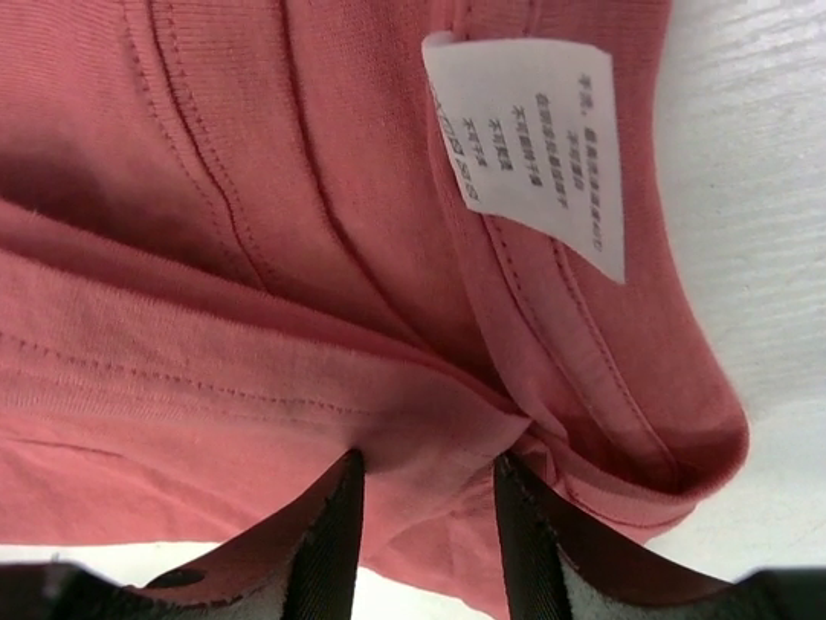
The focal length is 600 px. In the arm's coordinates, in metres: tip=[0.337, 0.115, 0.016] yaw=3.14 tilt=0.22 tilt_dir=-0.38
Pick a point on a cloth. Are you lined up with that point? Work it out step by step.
Cloth: at (219, 274)
Going straight down, the gripper lands at: (431, 448)
Error right in the picture ≈ -0.044 m
Error up in the picture ≈ 0.046 m
Picture right, in the arm's axes = (cos(yaw), sin(yaw)) = (cos(3.14), sin(3.14)) = (-1.000, 0.002)
Picture up, in the arm's axes = (-sin(yaw), cos(yaw)) = (-0.002, -1.000)
Move = error right * picture right + error up * picture up = -0.044 * (-1.000, 0.002) + 0.046 * (-0.002, -1.000) = (0.044, -0.046) m
New position = tip + move = (0.337, 0.115) + (0.044, -0.046) = (0.381, 0.069) m
Length of the move = sqrt(0.044^2 + (-0.046)^2) = 0.064 m
Lined up (within 0.02 m)? 0.064 >= 0.02, so no
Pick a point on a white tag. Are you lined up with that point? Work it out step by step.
White tag: at (524, 106)
Going straight down, the gripper lands at: (431, 448)
Error right in the picture ≈ 0.016 m
Error up in the picture ≈ 0.093 m
Picture right, in the arm's axes = (cos(yaw), sin(yaw)) = (cos(3.14), sin(3.14)) = (-1.000, 0.002)
Picture up, in the arm's axes = (-sin(yaw), cos(yaw)) = (-0.002, -1.000)
Move = error right * picture right + error up * picture up = 0.016 * (-1.000, 0.002) + 0.093 * (-0.002, -1.000) = (-0.016, -0.093) m
New position = tip + move = (0.337, 0.115) + (-0.016, -0.093) = (0.321, 0.022) m
Length of the move = sqrt((-0.016)^2 + (-0.093)^2) = 0.094 m
Lined up (within 0.02 m)? 0.094 >= 0.02, so no
